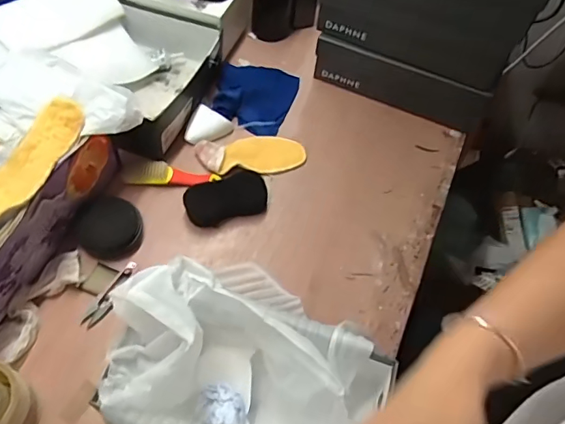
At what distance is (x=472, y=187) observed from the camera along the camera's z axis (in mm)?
1228

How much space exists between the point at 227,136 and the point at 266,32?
330 mm

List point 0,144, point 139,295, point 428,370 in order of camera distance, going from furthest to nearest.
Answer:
point 0,144 → point 139,295 → point 428,370

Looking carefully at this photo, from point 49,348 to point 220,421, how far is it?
0.854 ft

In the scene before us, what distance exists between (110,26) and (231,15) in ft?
0.925

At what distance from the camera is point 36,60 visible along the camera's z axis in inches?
24.55

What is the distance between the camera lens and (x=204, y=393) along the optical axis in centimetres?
54.1

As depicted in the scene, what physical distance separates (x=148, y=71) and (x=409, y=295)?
23.11 inches

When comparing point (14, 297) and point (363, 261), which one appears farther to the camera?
point (363, 261)

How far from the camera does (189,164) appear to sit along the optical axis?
0.761 metres

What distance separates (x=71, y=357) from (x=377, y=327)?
1.318ft

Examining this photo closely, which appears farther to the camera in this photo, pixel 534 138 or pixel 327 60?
pixel 534 138

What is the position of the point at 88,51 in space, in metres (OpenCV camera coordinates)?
(-0.338, -0.281, 0.791)

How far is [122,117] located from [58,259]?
0.224m

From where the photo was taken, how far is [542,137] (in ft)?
3.850

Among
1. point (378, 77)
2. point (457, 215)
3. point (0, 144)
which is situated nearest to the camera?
point (0, 144)

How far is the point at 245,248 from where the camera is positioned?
0.702m

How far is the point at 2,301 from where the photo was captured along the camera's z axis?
23.02 inches

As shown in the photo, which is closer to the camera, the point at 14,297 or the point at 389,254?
the point at 14,297

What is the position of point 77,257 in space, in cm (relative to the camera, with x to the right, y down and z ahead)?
(-29.2, 6.5, 65.2)

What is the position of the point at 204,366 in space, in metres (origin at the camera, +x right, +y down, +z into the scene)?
(-0.093, 0.182, 0.560)

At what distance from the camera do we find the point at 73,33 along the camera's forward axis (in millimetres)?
817

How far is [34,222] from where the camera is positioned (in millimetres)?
572
